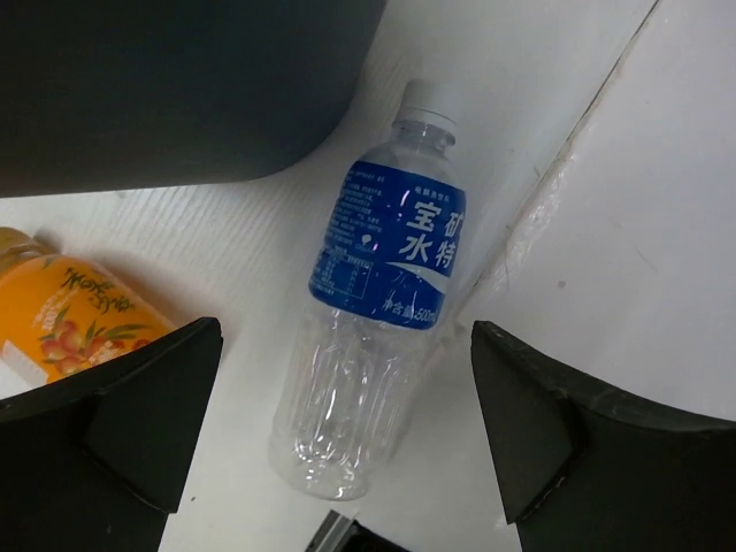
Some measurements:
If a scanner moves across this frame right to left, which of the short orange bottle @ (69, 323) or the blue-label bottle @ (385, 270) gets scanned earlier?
the blue-label bottle
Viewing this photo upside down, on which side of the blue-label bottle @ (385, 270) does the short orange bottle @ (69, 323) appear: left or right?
right
